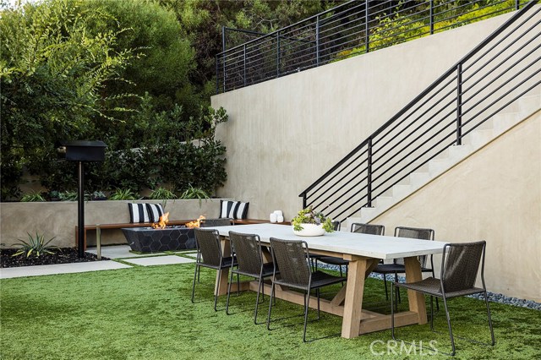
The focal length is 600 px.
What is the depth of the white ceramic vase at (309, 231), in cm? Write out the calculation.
Edge pixels: (293, 230), (325, 230)
Physical span ≈ 31.6 cm
Span in pixels = 325 - 293 = 32 px
Depth = focal length × physical span / span in pixels = 600 × 31.6 / 32 = 592.5 cm
